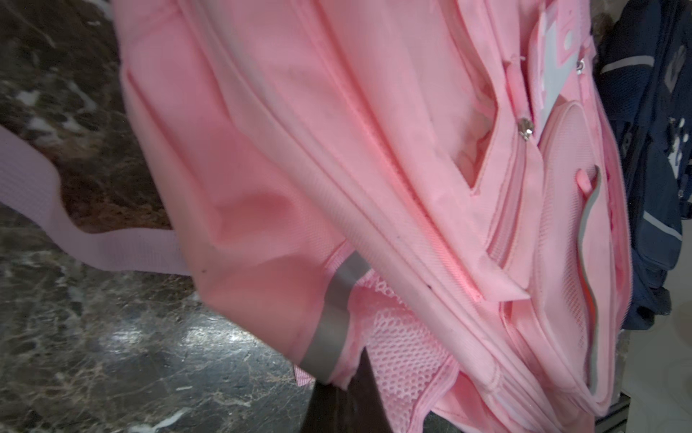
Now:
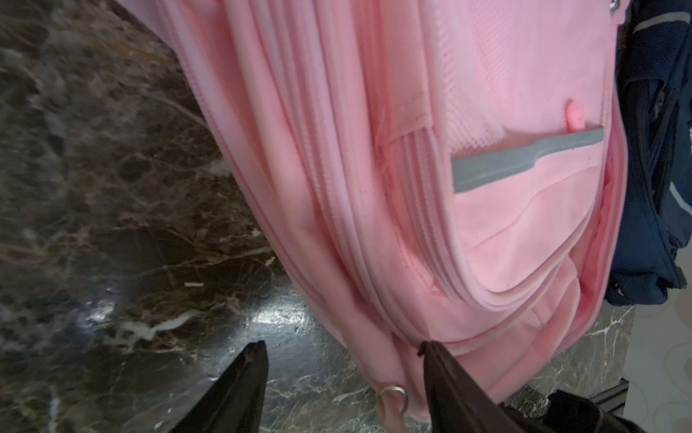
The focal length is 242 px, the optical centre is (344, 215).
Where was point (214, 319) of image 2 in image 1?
[203, 412]
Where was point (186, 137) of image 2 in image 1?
[173, 278]
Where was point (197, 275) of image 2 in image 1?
[187, 380]
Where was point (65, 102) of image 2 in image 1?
[81, 276]
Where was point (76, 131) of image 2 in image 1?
[90, 295]
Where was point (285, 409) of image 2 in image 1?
out of view
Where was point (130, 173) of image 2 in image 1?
[131, 315]
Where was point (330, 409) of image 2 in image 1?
out of view
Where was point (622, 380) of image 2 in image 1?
[622, 396]
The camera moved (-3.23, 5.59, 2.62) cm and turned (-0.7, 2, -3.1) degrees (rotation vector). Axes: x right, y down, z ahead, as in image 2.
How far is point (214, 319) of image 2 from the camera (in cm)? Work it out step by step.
In image 1: (203, 412)
Lens distortion: small, but non-square pixels can throw off triangulation
Depth by eye ≈ 11.4 cm
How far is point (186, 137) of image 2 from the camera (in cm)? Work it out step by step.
In image 1: (173, 278)
Lens distortion: small
Corrected for the turn = (173, 278) rotated by (0.7, -2, 3.1) degrees = (157, 267)
Parallax in y = 267 − 137 = 130 px
Pixels from centre = 267 − 215 = 52 px
Depth = (focal length × move down − pixels from centre × move ahead) ÷ parallax = (242 × 5.59 − 52 × 2.62) ÷ 130 = (1352.78 − 136.24) ÷ 130 = 1216.54 ÷ 130 = 9.4 cm
